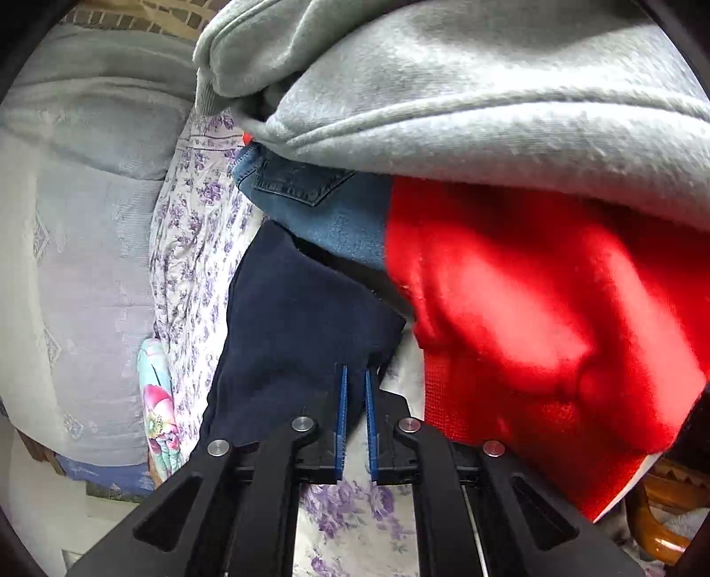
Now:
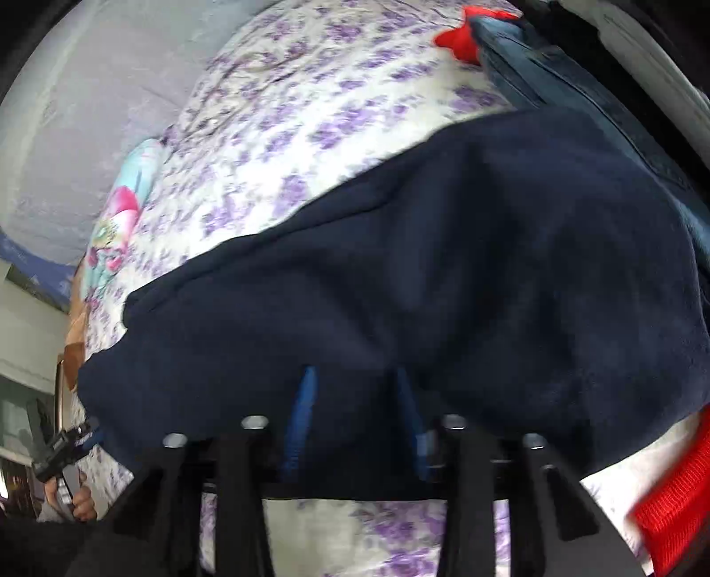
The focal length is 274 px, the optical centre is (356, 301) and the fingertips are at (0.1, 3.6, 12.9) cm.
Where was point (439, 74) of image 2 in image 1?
[255, 212]
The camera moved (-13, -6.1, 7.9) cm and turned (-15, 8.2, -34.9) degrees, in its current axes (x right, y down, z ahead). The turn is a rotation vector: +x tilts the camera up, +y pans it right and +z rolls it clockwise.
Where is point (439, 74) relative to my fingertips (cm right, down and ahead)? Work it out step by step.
In image 1: (255, 212)
Lens distortion: too large to triangulate
Depth by eye ~ 17.9 cm
Right of the camera ~ 7.8 cm
Down from the camera ~ -21.2 cm
Offset = (right, down, depth) - fingertips = (7.8, -21.2, 17.9) - (0.1, 3.6, 12.9) = (7.7, -24.8, 5.0) cm
Between the fingers? no
